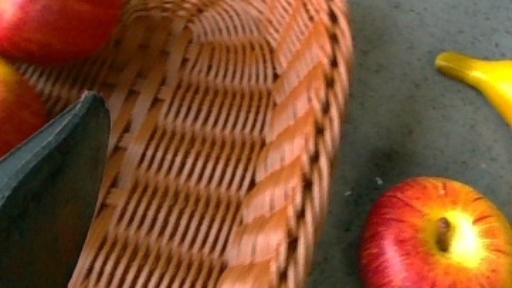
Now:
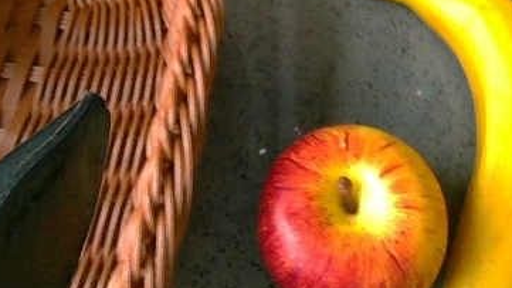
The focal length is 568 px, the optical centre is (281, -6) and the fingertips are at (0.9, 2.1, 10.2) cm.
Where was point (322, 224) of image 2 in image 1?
[426, 253]
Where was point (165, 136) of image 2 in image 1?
[306, 159]
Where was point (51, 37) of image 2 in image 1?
[177, 63]
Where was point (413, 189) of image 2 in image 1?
[501, 236]
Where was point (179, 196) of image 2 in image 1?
[317, 209]
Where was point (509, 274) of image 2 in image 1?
out of view
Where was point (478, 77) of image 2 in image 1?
out of view
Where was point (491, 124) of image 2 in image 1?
out of view
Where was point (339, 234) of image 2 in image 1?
[441, 264]
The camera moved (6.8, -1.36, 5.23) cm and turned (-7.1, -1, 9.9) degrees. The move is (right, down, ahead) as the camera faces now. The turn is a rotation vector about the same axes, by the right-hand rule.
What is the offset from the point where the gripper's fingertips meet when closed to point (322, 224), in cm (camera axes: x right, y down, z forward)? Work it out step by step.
Match in image 1: (426, 253)
Lens distortion: small
Corrected for the turn = (426, 253) rotated by (7.1, 1, -9.9) degrees = (465, 146)
Disparity in x = 465 - 322 = 143 px
Pixels from centre = 465 - 281 = 184 px
Depth = (focal length * move right - pixels from centre * move ahead) / disparity = (568 * 6.8 - 184 * 5.23) / 143 = (3862.4 - 962.32) / 143 = 2900.08 / 143 = 20.3 cm
Right of the camera = (x - centre x) * depth / focal length = (322 - 281) * 20.3 / 568 = 1.5 cm
Down from the camera = (y - centre y) * depth / focal length = (224 - (-6)) * 20.3 / 568 = 8.2 cm
From the fingertips = (right, down, depth) - fingertips = (1.5, 8.2, 20.3) - (0.9, 2.1, 10.2) = (0.6, 6.1, 10.1) cm
Would closing now pinch that exact spot? no
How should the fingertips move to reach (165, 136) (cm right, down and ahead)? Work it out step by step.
Match in image 1: (306, 159)
Lens distortion: small
Corrected for the turn = (306, 159) rotated by (7.1, 1, -9.9) degrees = (336, 78)
Disparity in x = 336 - 165 = 171 px
Pixels from centre = 336 - 281 = 55 px
Depth = (focal length * move right - pixels from centre * move ahead) / disparity = (568 * 6.8 - 55 * 5.23) / 171 = (3862.4 - 287.65) / 171 = 3574.75 / 171 = 20.9 cm
Right of the camera = (x - centre x) * depth / focal length = (165 - 281) * 20.9 / 568 = -4.3 cm
Down from the camera = (y - centre y) * depth / focal length = (136 - (-6)) * 20.9 / 568 = 5.2 cm
From the fingertips = (right, down, depth) - fingertips = (-4.3, 5.2, 20.9) - (0.9, 2.1, 10.2) = (-5.2, 3.1, 10.7) cm
Would closing now pinch that exact spot? no
